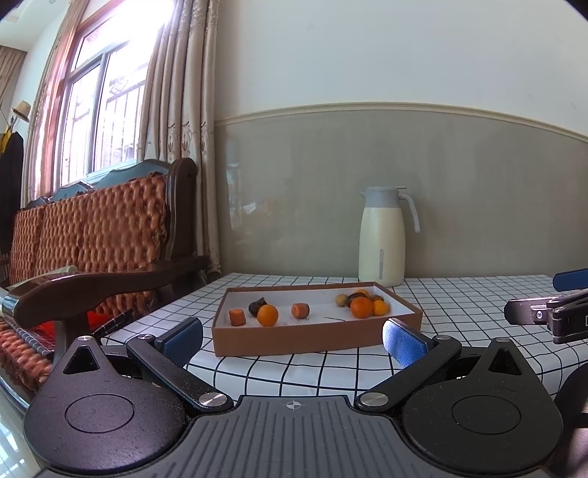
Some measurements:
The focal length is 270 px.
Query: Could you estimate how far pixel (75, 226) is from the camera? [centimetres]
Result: 92
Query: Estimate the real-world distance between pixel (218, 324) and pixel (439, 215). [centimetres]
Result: 73
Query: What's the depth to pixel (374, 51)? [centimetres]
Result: 76
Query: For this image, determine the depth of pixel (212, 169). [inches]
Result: 36
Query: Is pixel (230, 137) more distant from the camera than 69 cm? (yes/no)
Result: yes
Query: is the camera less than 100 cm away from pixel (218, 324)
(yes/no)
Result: yes
